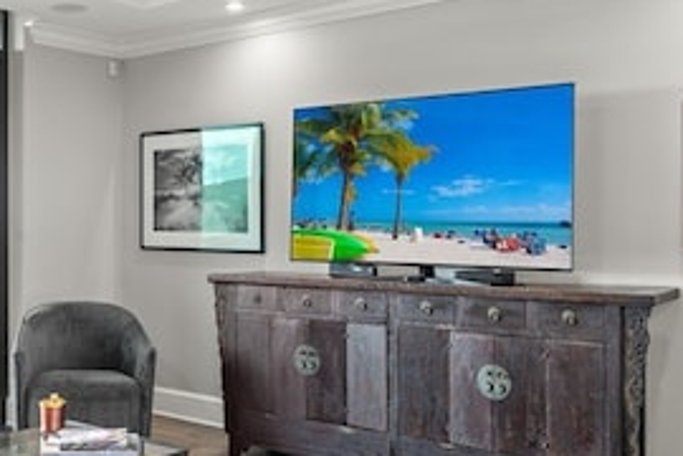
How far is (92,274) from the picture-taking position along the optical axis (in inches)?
222

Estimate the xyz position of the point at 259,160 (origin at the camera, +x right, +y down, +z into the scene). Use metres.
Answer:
(-0.51, -0.41, 5.19)

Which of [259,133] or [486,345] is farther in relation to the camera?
[259,133]

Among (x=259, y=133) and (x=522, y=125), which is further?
(x=259, y=133)

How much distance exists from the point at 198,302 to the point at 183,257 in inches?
12.7

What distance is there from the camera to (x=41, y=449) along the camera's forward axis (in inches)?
118

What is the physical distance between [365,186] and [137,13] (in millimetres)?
1698

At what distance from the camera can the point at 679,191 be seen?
405 centimetres

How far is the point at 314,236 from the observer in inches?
193

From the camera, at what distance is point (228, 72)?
5.36 m

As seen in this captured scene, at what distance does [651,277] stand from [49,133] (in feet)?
11.6

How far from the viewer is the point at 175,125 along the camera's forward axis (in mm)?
5575

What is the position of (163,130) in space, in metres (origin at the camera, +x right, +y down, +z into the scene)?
(-1.21, -0.66, 5.62)

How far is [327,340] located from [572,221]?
1283 mm

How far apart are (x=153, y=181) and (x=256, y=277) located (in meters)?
1.44

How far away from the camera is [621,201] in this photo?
4186mm

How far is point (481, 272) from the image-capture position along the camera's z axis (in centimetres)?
429

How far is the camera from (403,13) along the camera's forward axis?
474 centimetres

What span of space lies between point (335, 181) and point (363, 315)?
0.89m

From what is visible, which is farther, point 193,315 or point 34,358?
point 193,315

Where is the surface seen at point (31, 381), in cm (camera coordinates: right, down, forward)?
(-162, 80, 426)
